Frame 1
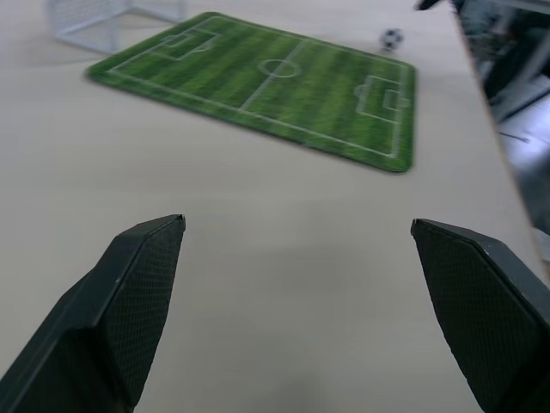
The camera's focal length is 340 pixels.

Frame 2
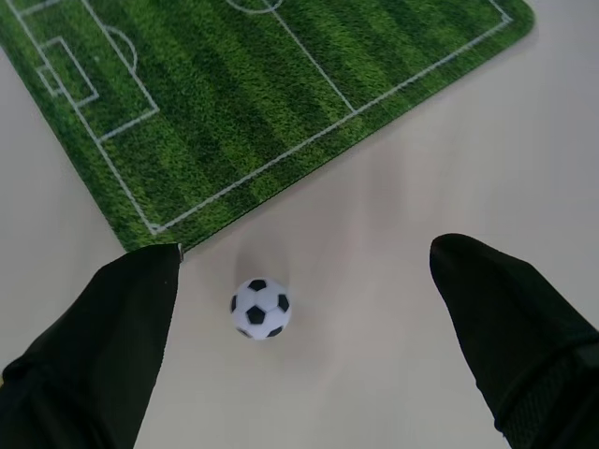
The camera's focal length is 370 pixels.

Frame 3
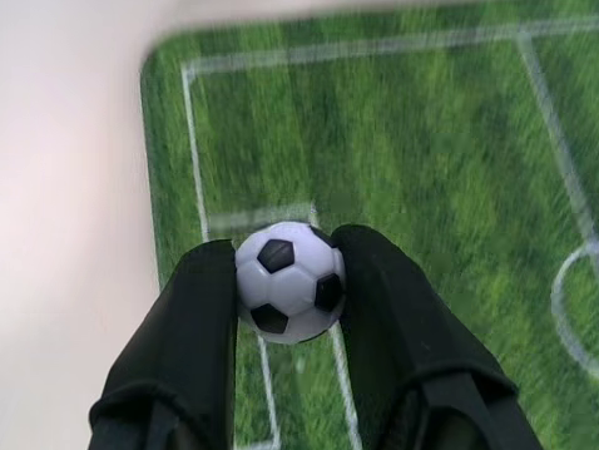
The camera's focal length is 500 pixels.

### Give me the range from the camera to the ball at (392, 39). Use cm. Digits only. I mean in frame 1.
38.0

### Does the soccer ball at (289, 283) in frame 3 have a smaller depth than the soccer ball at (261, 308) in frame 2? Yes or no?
Yes

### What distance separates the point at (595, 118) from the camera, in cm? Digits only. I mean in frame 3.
16.5

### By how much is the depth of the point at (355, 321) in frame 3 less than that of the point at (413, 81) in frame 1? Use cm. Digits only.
23.9

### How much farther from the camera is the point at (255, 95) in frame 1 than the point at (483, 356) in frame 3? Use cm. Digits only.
19.2

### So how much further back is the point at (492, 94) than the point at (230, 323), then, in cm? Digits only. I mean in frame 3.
9.3

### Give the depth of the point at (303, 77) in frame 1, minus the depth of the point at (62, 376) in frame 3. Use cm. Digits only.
16.2

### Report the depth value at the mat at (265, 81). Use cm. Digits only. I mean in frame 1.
27.9

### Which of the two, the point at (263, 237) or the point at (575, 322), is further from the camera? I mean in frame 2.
point at (263, 237)

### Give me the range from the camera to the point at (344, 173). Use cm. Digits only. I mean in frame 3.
15.5

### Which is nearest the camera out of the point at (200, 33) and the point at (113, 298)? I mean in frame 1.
point at (113, 298)

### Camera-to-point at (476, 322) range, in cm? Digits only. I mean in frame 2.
8.1

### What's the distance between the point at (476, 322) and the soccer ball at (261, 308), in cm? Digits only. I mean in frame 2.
6.9

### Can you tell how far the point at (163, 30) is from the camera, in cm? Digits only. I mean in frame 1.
32.9

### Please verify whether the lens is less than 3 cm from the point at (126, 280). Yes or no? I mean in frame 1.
No

